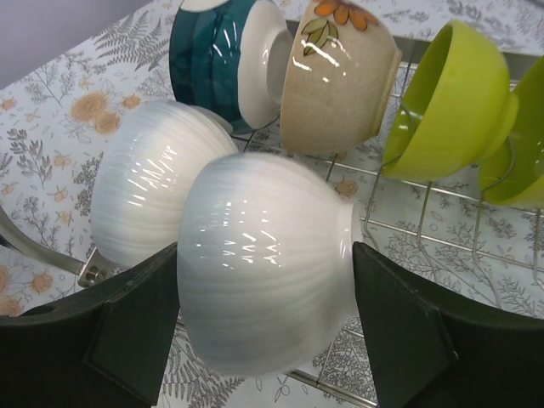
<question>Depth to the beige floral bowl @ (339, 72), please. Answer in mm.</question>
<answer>204 mm</answer>
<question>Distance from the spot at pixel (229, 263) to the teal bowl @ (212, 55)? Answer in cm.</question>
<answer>16.1 cm</answer>
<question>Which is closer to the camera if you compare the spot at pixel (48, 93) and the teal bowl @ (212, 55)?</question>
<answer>the teal bowl @ (212, 55)</answer>
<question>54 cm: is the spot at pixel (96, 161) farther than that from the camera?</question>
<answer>no</answer>
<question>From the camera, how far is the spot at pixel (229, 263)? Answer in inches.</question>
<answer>4.8 in</answer>
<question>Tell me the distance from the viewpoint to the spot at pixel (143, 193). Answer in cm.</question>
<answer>17.3 cm</answer>
